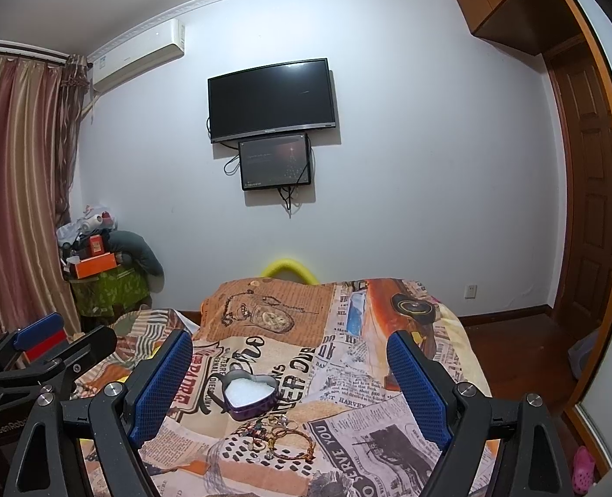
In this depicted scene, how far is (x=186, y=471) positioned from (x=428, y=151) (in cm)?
170.4

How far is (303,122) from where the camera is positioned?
1.383 m

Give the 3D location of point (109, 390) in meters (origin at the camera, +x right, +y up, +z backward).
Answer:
(-0.068, -0.049, -0.065)

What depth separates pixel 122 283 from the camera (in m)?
1.462

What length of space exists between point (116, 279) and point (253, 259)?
3.046ft

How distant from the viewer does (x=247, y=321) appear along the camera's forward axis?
0.742 m

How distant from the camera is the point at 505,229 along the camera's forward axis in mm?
1444

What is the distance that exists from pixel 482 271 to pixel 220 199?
1.780 metres

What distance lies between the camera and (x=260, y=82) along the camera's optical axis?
134.9cm

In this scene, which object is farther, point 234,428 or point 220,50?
point 220,50

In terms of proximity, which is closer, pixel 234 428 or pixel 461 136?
pixel 234 428

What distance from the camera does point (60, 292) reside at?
1256 mm

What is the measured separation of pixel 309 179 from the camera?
145.4cm

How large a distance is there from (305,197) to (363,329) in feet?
3.153

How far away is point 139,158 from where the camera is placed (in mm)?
1583

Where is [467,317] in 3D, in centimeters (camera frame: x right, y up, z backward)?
(114.0, -46.5, -159.8)

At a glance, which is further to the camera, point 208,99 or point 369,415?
point 208,99

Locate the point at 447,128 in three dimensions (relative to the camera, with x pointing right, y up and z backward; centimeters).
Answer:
(87.2, 73.8, -136.2)

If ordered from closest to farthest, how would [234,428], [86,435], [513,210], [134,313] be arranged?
[86,435] < [234,428] < [134,313] < [513,210]

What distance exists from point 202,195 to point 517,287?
7.551 ft

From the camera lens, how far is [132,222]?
5.532 ft

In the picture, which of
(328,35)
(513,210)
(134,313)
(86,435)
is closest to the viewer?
(86,435)

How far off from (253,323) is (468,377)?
1.929ft
